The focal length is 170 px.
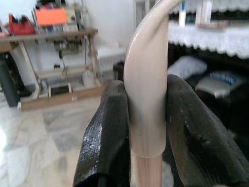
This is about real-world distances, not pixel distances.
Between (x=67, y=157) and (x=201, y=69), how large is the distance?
1017 mm

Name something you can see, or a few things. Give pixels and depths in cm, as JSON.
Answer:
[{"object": "beige curved dustpan handle", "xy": [146, 75], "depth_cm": 7.6}]

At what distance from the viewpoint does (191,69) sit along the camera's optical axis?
1.062m

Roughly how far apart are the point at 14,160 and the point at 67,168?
1.254ft

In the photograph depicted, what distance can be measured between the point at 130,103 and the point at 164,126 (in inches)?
0.94

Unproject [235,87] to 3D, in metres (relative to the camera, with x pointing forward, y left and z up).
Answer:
(0.846, -0.554, 0.028)

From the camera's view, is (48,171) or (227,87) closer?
(227,87)

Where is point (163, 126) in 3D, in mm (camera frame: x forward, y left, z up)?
(92, -21, -17)

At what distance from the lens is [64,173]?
3.351ft

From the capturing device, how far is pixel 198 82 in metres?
0.957

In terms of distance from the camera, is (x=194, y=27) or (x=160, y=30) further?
(x=194, y=27)

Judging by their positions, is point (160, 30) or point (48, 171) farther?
point (48, 171)

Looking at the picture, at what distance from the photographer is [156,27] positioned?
6.7 centimetres

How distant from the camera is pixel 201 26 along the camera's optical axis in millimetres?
939

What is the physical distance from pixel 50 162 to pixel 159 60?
122.3 cm

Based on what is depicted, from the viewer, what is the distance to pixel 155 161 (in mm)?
106

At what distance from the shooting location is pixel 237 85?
33.59 inches

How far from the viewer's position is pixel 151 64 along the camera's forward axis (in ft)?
0.245
